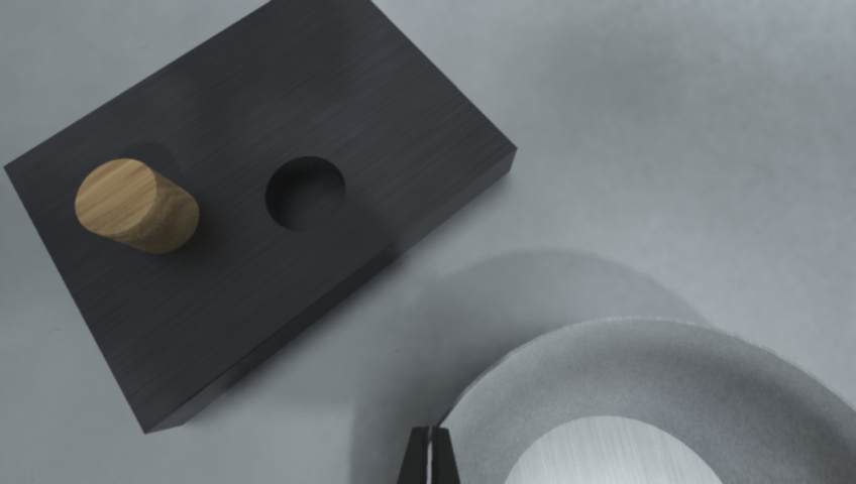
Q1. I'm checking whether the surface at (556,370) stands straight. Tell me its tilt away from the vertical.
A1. 47°.

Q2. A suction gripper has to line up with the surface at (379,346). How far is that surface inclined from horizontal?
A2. 0°.

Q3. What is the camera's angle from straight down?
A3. 17°.

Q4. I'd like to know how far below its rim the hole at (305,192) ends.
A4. 1.4 centimeters.

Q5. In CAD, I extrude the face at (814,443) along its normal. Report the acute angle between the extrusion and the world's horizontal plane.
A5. 40°.

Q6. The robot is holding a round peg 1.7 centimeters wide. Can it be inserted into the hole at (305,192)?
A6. Yes.

